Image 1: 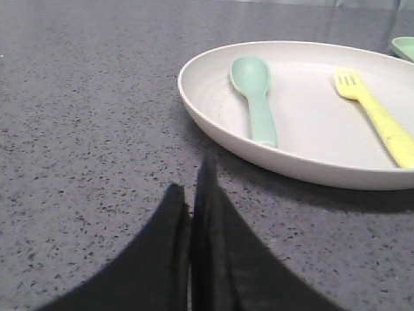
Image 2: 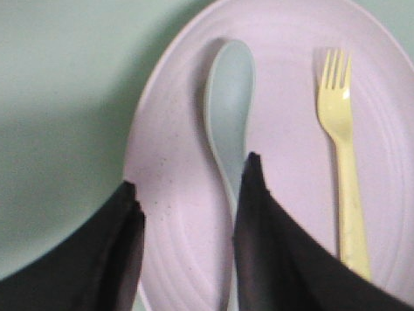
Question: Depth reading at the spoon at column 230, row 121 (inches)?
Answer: It's 8.7 in away.

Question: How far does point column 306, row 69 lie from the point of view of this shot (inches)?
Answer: I'd estimate 10.4 in.

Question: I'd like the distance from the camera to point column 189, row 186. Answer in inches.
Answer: About 8.8 in.

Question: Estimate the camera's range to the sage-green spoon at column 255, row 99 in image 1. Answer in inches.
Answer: It's 13.3 in away.

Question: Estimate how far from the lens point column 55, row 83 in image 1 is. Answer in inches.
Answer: Close to 14.7 in.

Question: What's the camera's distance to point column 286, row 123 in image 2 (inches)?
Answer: Depth: 10.1 in.

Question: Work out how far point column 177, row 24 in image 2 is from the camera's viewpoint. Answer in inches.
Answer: I'd say 8.7 in.

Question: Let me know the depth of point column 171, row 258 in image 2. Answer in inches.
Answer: Roughly 8.3 in from the viewpoint.

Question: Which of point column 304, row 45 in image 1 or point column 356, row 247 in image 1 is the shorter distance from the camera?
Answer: That's point column 356, row 247 in image 1.

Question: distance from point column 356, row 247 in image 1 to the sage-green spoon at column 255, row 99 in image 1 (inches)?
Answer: About 6.0 in, straight-line.

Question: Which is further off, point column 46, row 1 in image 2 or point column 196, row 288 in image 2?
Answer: The more distant is point column 196, row 288 in image 2.

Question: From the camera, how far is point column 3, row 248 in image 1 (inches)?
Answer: Maybe 8.1 in.

